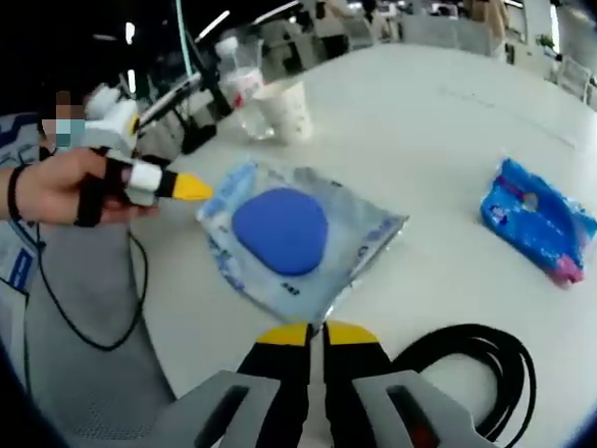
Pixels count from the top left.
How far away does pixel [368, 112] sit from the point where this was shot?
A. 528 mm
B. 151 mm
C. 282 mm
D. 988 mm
C. 282 mm

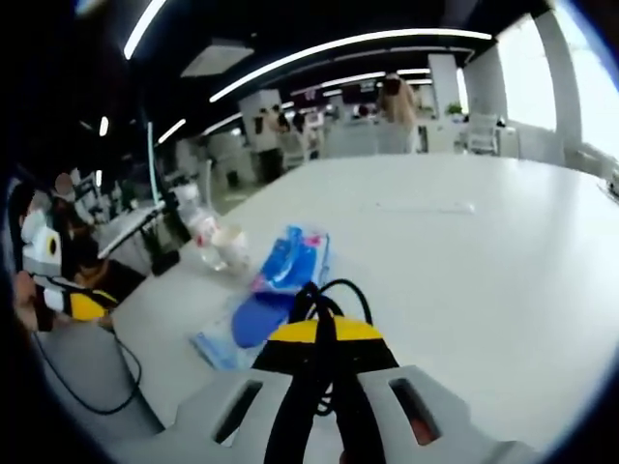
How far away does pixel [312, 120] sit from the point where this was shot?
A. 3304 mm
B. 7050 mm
A. 3304 mm

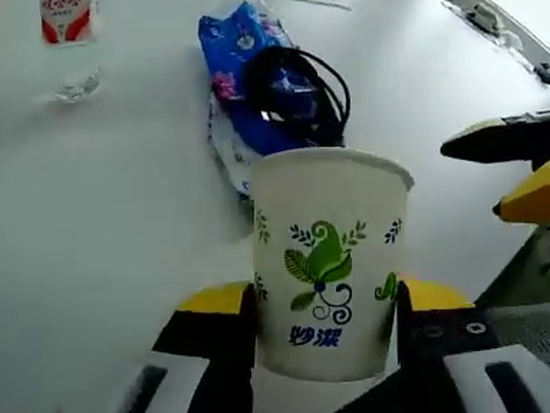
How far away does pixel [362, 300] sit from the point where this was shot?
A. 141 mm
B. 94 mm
B. 94 mm

